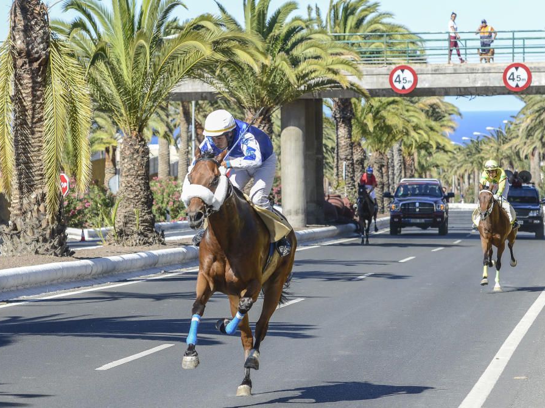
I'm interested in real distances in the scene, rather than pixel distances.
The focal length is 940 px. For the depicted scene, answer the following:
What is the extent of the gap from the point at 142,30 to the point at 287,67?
902 centimetres

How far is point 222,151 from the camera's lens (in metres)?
7.58

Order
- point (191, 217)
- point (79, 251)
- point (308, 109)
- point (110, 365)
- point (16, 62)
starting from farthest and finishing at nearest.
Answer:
1. point (308, 109)
2. point (79, 251)
3. point (16, 62)
4. point (110, 365)
5. point (191, 217)

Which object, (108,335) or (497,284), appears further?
(497,284)

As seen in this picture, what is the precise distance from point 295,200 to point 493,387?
3027 cm

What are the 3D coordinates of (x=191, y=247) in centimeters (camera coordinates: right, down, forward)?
(-207, 110, 2400)

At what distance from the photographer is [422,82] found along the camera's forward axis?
35.5 m

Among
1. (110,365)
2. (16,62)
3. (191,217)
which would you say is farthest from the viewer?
(16,62)

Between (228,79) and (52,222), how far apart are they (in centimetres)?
1510

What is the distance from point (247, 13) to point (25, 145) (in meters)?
16.6

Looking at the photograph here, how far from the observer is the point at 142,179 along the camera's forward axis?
24910 millimetres

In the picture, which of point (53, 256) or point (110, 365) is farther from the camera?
point (53, 256)

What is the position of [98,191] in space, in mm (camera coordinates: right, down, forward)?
(-7706, -568, 41731)

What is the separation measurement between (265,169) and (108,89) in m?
17.3

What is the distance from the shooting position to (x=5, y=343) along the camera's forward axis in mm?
10540

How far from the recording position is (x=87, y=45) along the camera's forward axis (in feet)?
81.5

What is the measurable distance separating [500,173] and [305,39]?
20.8m

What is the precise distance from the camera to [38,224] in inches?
771

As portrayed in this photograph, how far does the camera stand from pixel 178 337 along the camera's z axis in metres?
11.0

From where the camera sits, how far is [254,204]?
8274 millimetres

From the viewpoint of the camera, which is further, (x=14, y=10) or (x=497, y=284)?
(x=14, y=10)

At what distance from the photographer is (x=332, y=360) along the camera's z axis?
9.59 meters

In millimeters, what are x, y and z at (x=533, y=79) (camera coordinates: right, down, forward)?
(9647, -4621, 34697)
